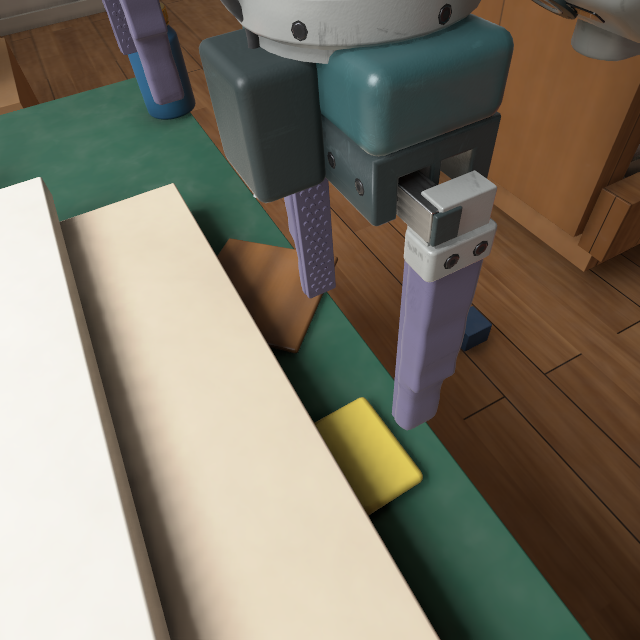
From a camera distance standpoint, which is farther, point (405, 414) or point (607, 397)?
point (607, 397)

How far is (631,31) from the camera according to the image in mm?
248

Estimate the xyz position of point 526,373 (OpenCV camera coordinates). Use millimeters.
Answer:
(539, 140, 1251)

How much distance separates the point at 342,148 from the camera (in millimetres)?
124

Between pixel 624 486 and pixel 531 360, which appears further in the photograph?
pixel 531 360

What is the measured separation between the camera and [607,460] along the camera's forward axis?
3.576ft

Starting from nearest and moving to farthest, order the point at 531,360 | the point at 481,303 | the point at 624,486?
the point at 624,486 < the point at 531,360 < the point at 481,303

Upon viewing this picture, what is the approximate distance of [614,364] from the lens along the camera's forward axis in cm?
124.9

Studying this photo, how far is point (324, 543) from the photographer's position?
0.269 metres

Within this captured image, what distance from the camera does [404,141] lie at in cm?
11.1

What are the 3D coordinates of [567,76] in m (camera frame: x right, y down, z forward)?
(0.557, -0.548, 1.078)

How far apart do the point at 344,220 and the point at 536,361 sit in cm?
80.2

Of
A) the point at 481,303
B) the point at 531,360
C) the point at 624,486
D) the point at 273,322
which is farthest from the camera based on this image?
the point at 481,303

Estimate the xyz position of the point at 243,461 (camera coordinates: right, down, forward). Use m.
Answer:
(-0.049, 0.090, 0.304)

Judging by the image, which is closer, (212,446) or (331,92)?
(331,92)

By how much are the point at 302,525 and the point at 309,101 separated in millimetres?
233

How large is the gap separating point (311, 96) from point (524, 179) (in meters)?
1.364

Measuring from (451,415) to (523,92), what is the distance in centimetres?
82.9

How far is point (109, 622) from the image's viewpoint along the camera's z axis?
0.755 feet

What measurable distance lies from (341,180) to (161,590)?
0.243m

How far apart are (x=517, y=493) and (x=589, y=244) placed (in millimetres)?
665

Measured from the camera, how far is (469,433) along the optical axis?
3.793 feet

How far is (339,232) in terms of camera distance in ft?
5.468
